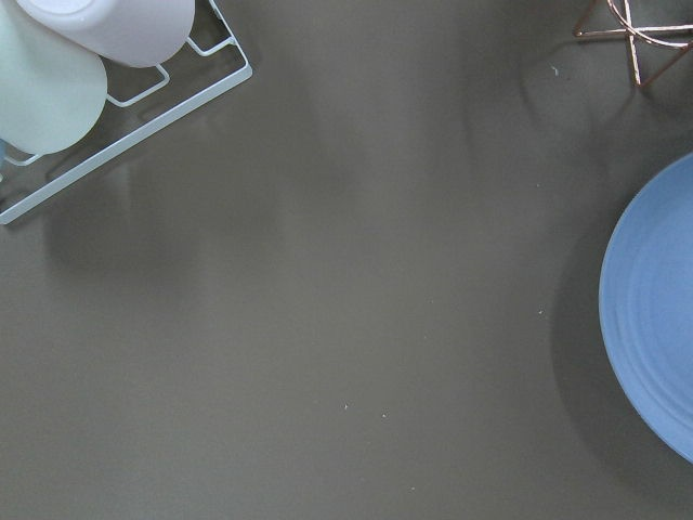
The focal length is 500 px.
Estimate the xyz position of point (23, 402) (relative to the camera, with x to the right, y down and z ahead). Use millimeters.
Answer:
(-239, 103, 370)

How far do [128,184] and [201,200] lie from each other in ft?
0.195

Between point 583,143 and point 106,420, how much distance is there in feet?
1.307

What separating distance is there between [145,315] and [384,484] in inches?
8.24

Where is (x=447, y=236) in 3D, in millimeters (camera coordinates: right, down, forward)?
(72, -19, 362)

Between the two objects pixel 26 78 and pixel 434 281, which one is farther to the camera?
pixel 434 281

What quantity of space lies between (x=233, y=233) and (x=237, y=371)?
100mm

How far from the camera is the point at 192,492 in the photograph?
354 millimetres

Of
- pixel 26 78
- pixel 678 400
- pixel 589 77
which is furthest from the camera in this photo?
pixel 589 77

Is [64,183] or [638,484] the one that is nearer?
[638,484]

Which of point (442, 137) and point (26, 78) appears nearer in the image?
point (26, 78)

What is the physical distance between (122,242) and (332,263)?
6.27 inches

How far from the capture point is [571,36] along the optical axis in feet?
1.223

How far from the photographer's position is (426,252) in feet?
1.187

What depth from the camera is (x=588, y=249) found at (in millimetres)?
355

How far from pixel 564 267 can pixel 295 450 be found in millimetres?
229

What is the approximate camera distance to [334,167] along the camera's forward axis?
0.373 m

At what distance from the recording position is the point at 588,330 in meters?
0.349

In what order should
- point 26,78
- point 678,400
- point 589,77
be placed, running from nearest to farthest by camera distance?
1. point 26,78
2. point 678,400
3. point 589,77

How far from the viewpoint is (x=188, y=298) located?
1.214 ft

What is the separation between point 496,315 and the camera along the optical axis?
0.353 metres

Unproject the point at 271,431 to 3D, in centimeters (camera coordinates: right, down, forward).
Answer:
(-5.3, 11.9, 35.5)

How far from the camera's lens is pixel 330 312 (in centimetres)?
36.2
